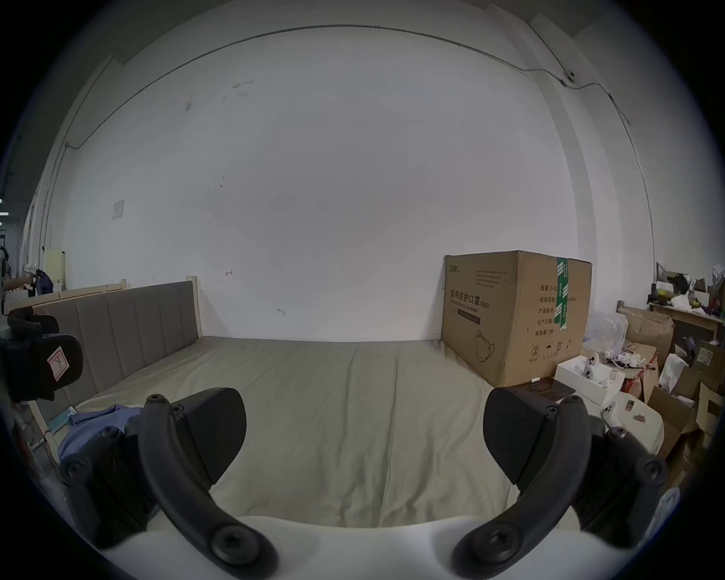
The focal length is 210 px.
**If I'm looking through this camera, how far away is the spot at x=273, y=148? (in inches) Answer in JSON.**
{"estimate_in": 41.0}

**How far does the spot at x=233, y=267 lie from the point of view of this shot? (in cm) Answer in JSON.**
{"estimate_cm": 110.8}

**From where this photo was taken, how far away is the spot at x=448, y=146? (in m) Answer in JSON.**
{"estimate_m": 1.074}

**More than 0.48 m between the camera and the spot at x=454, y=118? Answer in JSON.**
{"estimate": true}

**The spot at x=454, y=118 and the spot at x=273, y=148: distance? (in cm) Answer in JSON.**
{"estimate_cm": 118.2}

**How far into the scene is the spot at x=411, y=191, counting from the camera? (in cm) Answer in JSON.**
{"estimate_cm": 111.3}

